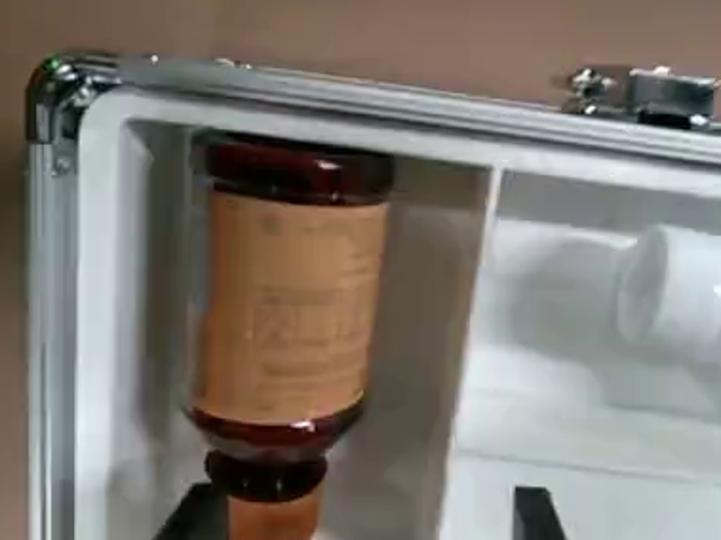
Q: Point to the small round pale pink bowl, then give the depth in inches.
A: Can't see any small round pale pink bowl.
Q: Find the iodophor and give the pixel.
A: (288, 310)
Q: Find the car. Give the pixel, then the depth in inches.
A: Car not visible.
